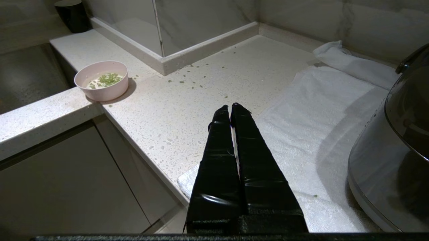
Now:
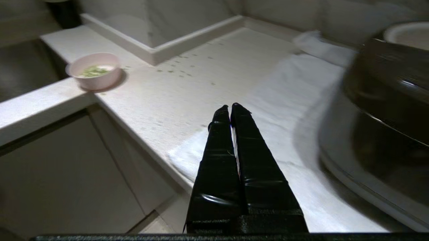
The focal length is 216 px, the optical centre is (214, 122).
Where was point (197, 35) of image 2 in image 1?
[210, 43]
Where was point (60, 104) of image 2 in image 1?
[65, 116]
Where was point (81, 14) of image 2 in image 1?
[92, 18]
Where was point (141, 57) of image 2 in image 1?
[151, 66]
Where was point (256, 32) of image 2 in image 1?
[271, 40]
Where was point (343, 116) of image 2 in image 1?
[388, 156]
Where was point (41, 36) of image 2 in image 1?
[51, 40]
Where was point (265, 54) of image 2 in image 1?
[282, 65]
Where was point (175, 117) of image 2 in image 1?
[186, 135]
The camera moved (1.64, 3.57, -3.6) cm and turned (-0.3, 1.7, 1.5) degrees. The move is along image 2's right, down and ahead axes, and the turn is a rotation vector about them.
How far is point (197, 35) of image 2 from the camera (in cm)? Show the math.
Same point in image 1: (210, 43)
Lens distortion: small
With the camera's turn undone = (210, 43) rotated by (0.3, -1.7, -1.5) degrees = (201, 42)
Disparity in y = 42 - 35 = 7 px, too small to triangulate
Estimated depth ≈ 68.9 cm
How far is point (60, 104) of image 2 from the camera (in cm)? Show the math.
Same point in image 1: (65, 116)
Lens distortion: small
With the camera's turn undone = (65, 116) rotated by (0.3, -1.7, -1.5) degrees = (55, 119)
Disparity in y = 119 - 104 = 15 px
Pixels from centre = 119 - 122 = -3 px
Depth = (focal length * move down - pixels from centre * move ahead) / disparity = (216 * 3.57 - (-3) * (-3.6)) / 15 = (771.12 - 10.8) / 15 = 760.32 / 15 = 50.7 cm
